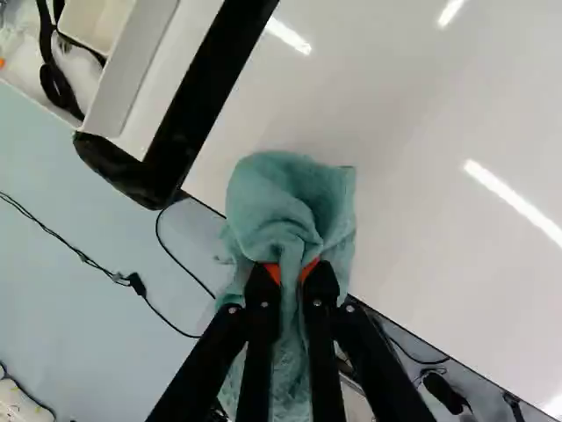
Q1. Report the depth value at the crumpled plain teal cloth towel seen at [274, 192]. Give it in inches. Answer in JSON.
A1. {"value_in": 5.6}

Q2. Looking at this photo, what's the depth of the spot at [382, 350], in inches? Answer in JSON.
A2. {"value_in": 3.9}

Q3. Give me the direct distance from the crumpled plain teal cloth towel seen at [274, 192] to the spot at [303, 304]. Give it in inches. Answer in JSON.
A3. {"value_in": 2.9}

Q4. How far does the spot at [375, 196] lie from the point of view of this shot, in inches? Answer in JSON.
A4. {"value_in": 7.8}

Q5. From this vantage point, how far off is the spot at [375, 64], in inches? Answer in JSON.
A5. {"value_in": 7.1}

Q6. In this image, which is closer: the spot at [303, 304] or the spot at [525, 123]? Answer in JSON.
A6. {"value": "spot at [303, 304]"}

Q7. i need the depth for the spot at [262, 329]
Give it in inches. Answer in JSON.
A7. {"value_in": 4.4}

